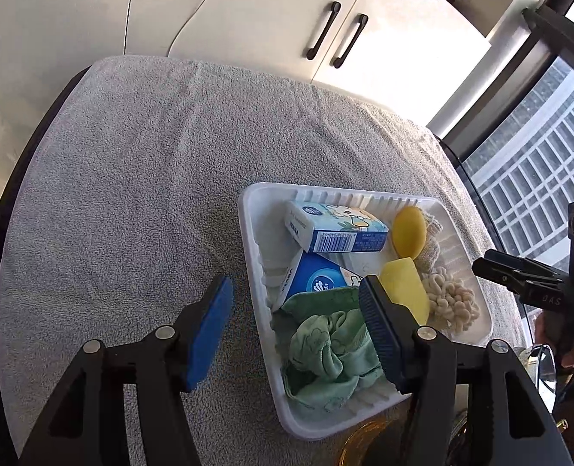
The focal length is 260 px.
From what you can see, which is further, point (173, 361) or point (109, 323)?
point (109, 323)

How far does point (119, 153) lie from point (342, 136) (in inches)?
11.12

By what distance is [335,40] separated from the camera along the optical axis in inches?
15.57

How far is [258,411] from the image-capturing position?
153 mm

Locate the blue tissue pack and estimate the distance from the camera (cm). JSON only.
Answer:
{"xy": [318, 276], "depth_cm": 19.1}

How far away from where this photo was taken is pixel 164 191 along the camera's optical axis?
207 millimetres

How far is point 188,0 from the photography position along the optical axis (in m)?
0.277

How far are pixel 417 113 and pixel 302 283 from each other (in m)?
0.629

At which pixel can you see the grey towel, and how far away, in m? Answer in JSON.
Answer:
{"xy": [125, 197], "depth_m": 0.192}

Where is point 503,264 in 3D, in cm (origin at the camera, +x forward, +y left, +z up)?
(18.4, -20.0, -3.4)

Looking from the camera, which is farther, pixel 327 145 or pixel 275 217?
pixel 327 145

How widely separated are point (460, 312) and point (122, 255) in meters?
0.309

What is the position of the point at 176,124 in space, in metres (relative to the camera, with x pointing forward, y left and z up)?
(0.249, 0.119, 0.113)

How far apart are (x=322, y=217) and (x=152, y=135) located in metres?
0.189

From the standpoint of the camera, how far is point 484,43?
0.380 metres

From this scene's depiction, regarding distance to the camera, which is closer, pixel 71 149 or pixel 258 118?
pixel 71 149

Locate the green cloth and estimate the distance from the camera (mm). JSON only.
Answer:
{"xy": [331, 356], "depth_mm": 131}

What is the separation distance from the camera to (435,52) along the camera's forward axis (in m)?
0.421

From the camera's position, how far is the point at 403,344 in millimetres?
71

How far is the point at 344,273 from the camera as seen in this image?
20.4 centimetres

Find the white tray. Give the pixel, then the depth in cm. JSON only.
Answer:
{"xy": [249, 240], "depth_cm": 18.1}
